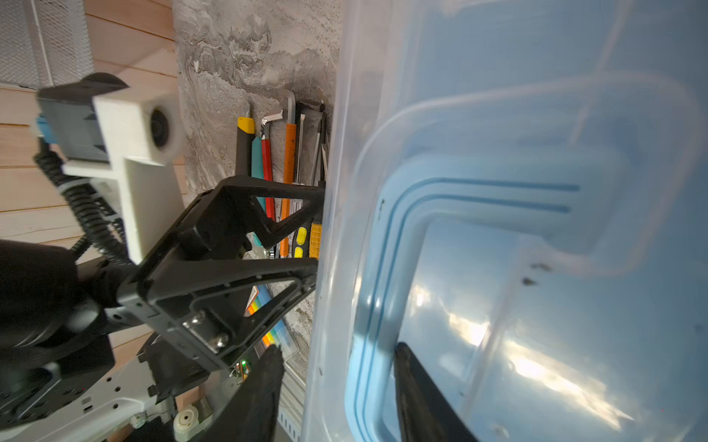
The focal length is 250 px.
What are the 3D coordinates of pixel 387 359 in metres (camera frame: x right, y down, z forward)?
(0.022, 0.058, 0.107)

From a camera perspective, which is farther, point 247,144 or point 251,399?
point 247,144

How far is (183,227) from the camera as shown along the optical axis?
159 millimetres

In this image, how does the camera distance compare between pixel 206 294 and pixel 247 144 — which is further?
pixel 247 144

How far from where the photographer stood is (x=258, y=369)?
0.257 ft

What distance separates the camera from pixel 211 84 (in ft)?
1.334

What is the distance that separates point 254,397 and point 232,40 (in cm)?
41.1

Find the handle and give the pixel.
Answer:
(386,306)

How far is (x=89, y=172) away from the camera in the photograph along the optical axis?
0.123 meters

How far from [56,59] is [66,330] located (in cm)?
42.5

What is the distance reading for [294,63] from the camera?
27.2cm

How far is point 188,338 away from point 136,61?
2.025ft

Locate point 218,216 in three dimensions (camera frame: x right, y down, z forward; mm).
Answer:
(-86, 0, 181)

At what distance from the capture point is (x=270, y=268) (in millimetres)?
126

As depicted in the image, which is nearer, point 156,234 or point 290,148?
point 156,234

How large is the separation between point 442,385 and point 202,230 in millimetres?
214

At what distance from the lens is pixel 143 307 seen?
0.124 m

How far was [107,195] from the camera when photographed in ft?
0.435
